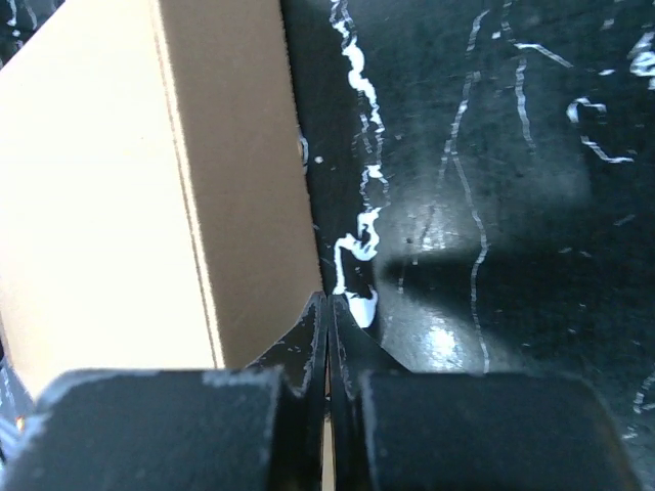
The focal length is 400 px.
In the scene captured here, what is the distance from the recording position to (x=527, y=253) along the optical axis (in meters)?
0.13

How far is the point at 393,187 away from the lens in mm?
156

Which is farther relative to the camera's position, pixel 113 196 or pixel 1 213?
pixel 1 213

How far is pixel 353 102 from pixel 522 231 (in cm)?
8.1

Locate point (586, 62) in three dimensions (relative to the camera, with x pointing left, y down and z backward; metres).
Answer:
(-0.074, -0.054, -0.114)

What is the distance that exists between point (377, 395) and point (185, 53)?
0.13 meters

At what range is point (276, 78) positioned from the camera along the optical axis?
0.16m

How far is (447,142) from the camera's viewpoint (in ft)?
0.46

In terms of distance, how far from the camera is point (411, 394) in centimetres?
3.6

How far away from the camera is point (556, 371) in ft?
0.43

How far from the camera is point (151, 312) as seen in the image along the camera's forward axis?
0.15 m

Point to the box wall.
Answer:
(154, 184)

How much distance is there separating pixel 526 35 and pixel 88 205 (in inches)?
6.92

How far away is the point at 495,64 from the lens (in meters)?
0.13

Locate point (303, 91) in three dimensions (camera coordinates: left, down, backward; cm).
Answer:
(1.2, -6.9, -17.4)

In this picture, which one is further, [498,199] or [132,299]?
[132,299]

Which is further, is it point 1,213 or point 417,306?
point 1,213

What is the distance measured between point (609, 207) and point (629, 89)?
1.28 inches
